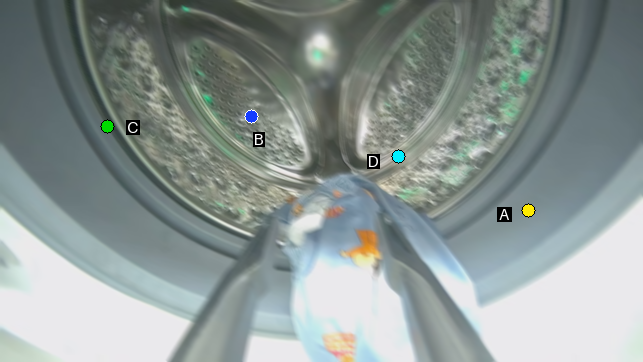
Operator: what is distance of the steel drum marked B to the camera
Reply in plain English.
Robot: 0.477 m, roughly.
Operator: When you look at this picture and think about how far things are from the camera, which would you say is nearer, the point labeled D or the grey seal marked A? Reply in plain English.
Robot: The grey seal marked A is nearer.
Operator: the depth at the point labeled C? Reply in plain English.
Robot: 0.164 m or so.
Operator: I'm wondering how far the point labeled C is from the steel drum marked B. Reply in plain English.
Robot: Looks like 0.329 m.
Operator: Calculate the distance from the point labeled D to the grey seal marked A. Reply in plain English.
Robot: It's about 0.350 m.
